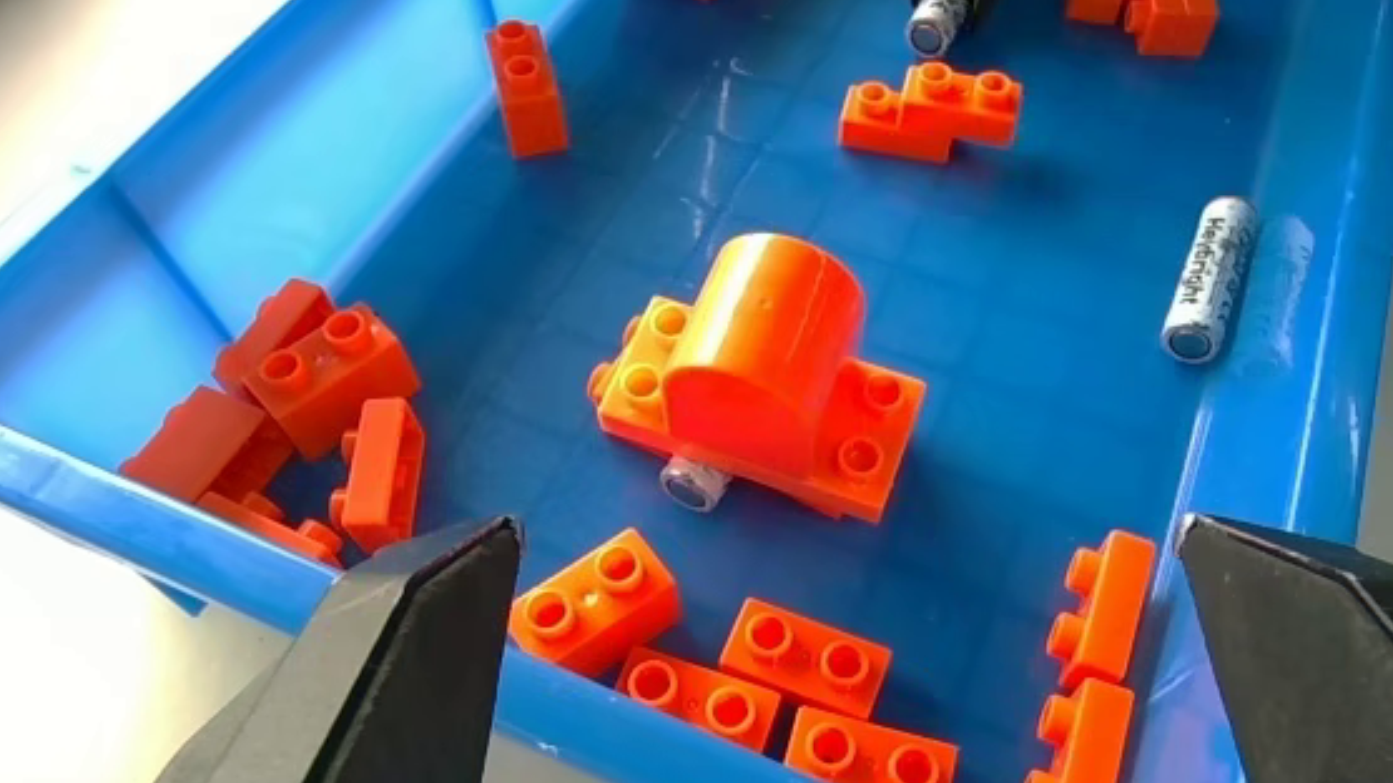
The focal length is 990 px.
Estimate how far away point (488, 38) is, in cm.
23.4
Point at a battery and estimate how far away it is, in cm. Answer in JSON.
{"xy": [1228, 227], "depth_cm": 21.2}
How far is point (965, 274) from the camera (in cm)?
22.2
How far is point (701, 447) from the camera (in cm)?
17.8
